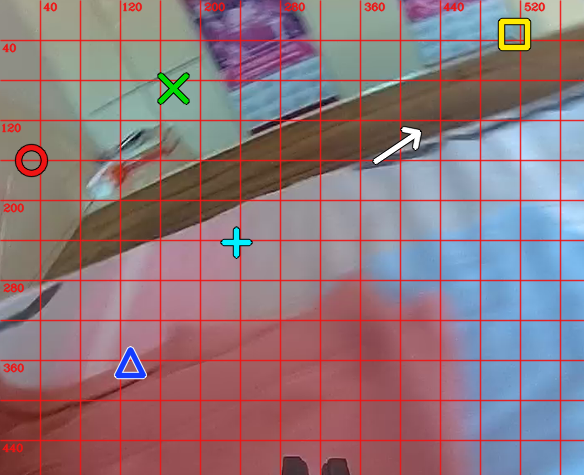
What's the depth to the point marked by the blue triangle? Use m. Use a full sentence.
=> The picture puts the point marked by the blue triangle at a depth of 0.42 meters.
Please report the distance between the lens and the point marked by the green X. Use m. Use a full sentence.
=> The distance from the camera to the point marked by the green X comes out to 2.57 meters.
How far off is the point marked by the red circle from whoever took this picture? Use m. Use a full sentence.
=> The camera depth at the point marked by the red circle is 2.13 meters.
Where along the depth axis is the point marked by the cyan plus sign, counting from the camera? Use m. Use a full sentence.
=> Looking through the camera, the point marked by the cyan plus sign is about 0.51 meters away.
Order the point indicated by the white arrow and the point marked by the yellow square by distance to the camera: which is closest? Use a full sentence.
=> When the point indicated by the white arrow and the point marked by the yellow square are compared by distance to the camera, the closer is the point indicated by the white arrow.
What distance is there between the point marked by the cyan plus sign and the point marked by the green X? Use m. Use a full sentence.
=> The point marked by the cyan plus sign and the point marked by the green X are 2.22 meters apart.
